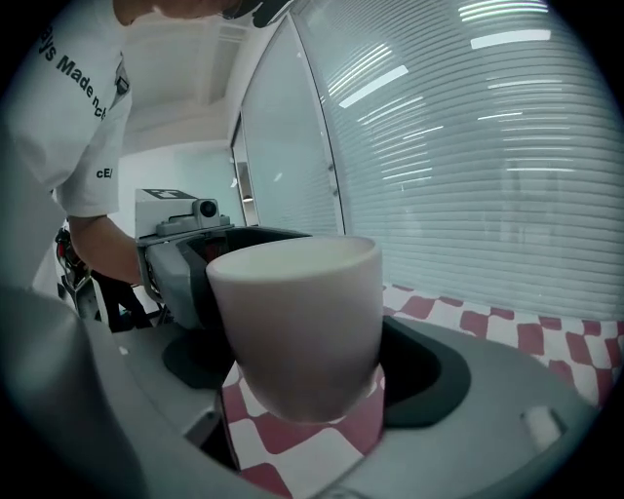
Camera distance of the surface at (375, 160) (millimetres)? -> 391 millimetres
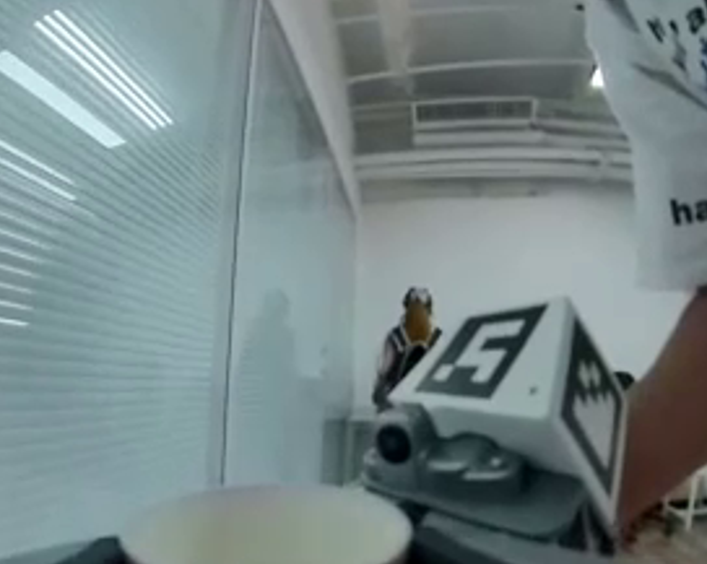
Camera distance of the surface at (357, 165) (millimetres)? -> 3520 millimetres
